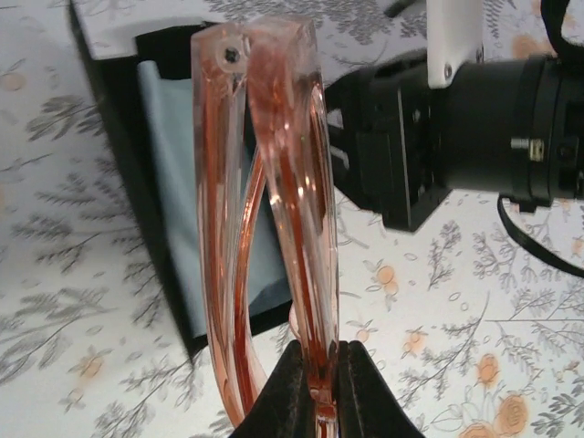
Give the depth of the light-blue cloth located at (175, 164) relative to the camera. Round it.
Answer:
0.21 m
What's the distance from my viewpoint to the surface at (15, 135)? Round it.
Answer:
0.20 m
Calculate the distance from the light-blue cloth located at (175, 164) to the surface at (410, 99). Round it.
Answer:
0.12 m
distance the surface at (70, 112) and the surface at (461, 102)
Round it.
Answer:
0.19 m
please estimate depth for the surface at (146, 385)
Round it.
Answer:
0.21 m
